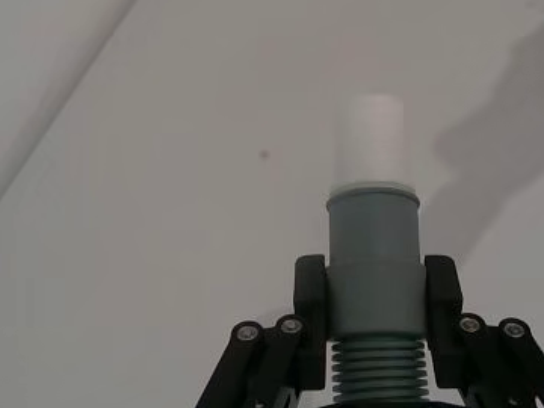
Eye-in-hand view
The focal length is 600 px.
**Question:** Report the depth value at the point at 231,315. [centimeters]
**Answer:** 32.5

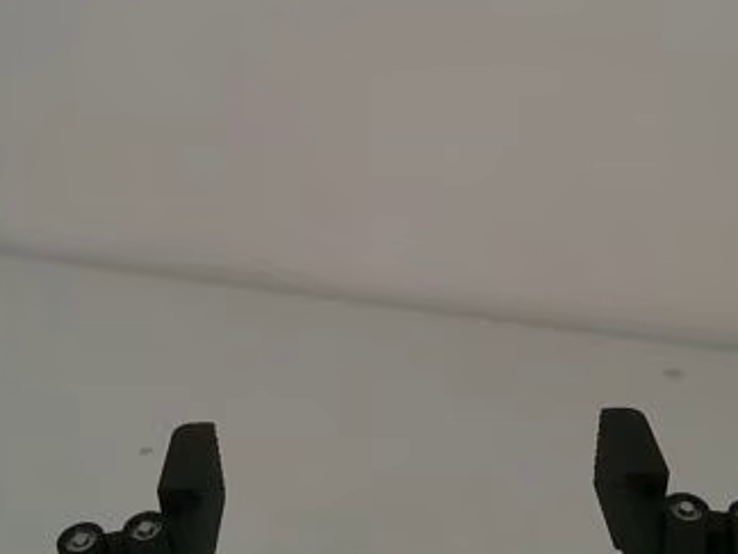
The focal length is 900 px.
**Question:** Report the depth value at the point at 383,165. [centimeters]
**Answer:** 49.6

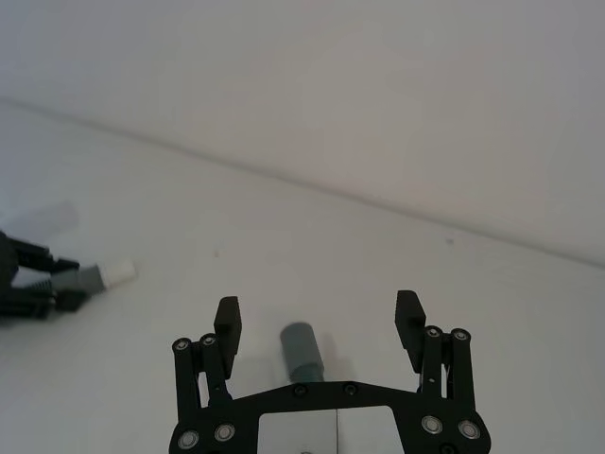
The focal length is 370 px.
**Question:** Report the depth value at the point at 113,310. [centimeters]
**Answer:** 32.7

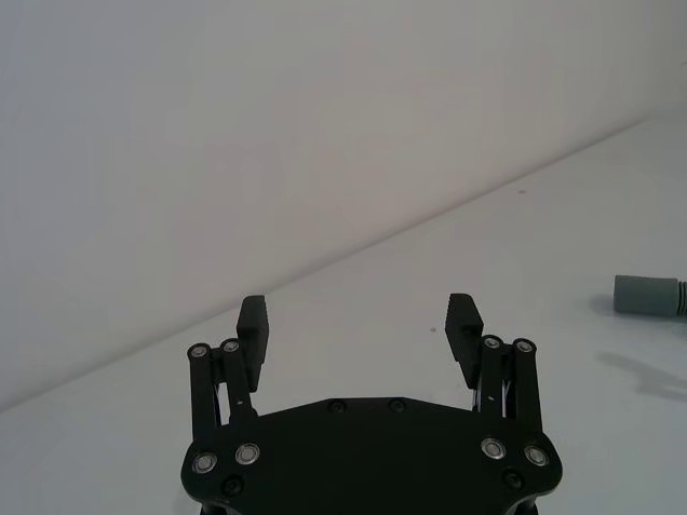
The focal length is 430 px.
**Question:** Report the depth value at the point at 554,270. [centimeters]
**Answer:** 36.5

